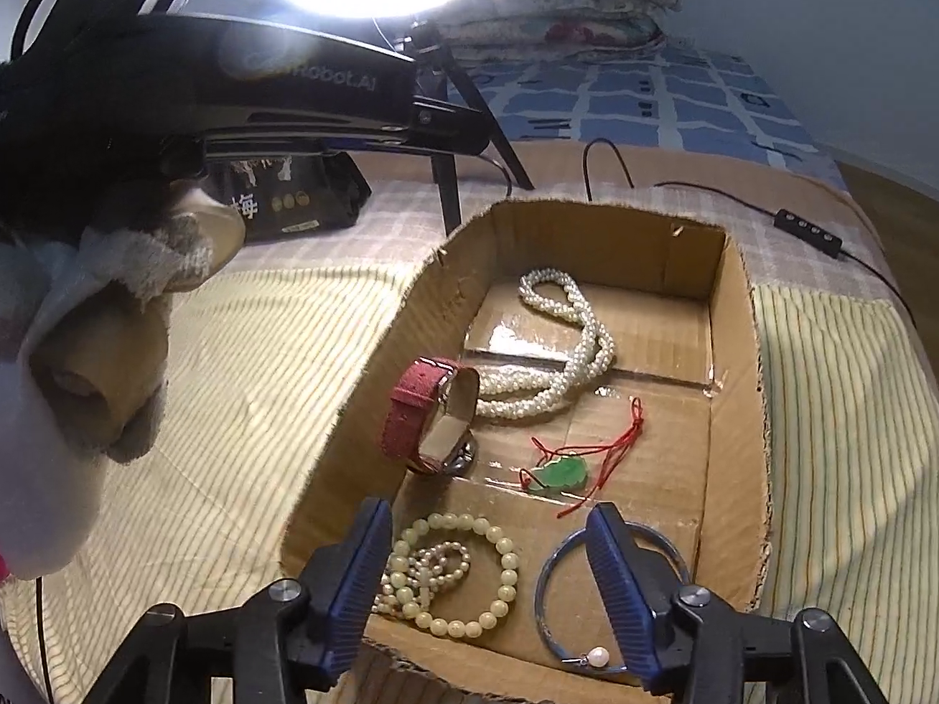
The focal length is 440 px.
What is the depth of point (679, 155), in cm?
42.8
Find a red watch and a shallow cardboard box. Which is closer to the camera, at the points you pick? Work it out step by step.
Red watch: pixel (434, 395), depth ≈ 19.5 cm
Shallow cardboard box: pixel (665, 282), depth ≈ 27.6 cm
Comparison: 19.5 < 27.6
Closer to the camera: red watch
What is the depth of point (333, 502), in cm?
18.4
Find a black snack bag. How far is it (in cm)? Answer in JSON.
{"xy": [291, 195], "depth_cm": 39.6}
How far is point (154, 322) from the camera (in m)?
0.091
